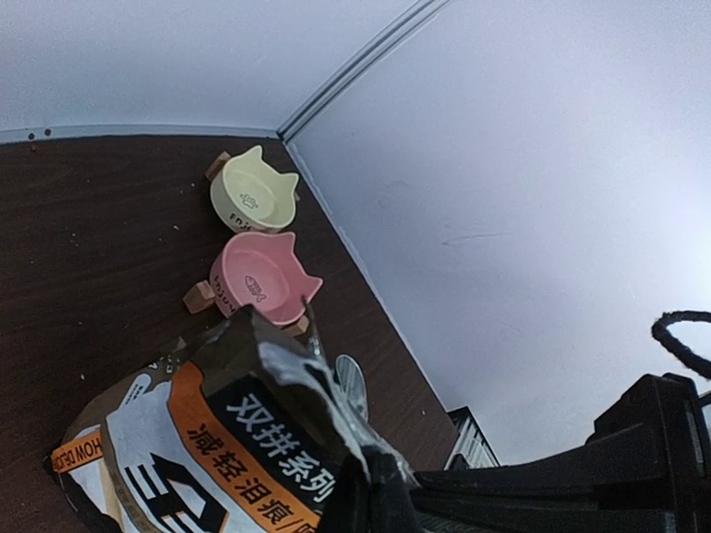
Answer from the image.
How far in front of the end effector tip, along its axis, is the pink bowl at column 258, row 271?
Around 37.0 centimeters.
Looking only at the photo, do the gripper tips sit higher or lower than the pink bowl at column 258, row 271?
Lower.
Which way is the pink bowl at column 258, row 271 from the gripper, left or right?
Left.
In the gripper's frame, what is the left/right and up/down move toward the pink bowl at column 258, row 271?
14.4 centimeters left / 10.1 centimeters down.
